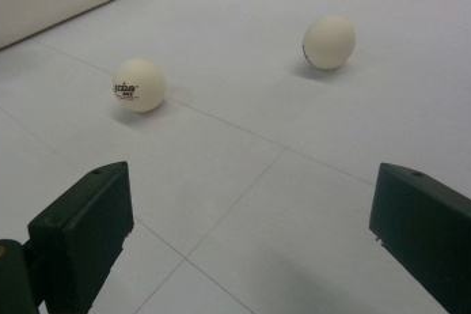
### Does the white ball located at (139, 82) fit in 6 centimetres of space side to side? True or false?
True

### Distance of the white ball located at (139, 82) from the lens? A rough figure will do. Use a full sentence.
By my estimate, the white ball located at (139, 82) is 21 centimetres from the camera.

